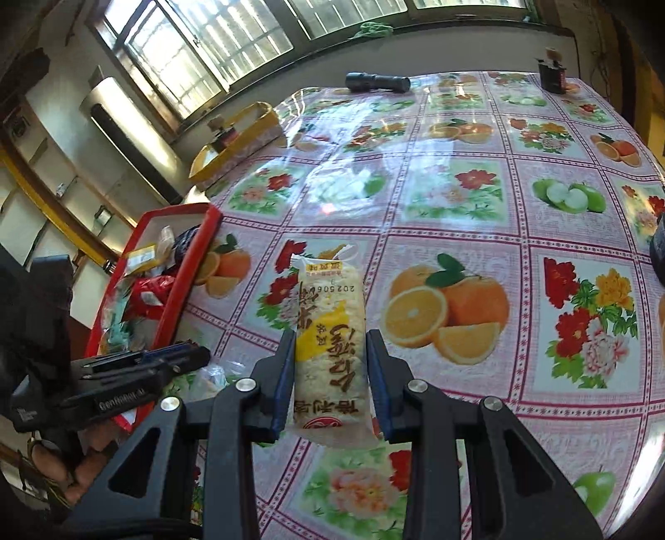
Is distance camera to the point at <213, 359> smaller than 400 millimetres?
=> Yes
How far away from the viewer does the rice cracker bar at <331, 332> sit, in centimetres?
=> 11.1
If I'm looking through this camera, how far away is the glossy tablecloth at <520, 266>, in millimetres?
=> 147
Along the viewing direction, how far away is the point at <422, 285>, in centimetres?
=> 17.7
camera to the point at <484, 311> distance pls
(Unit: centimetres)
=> 14.5
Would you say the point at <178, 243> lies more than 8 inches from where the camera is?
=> Yes
